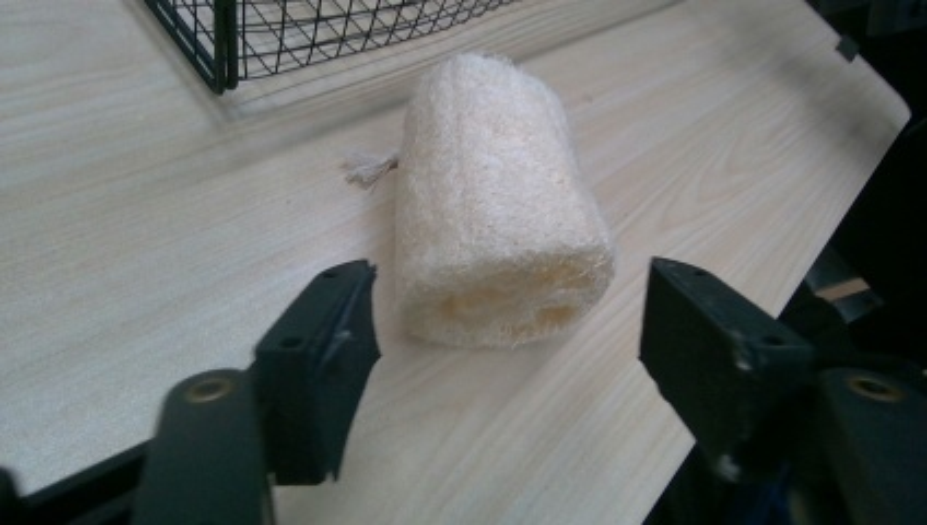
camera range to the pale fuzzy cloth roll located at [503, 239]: 12 centimetres
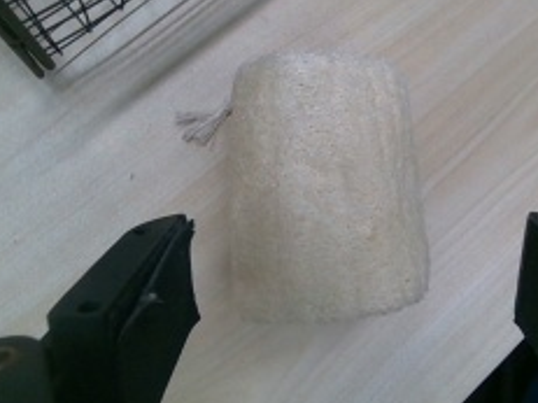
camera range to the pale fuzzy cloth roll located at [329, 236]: 14 centimetres
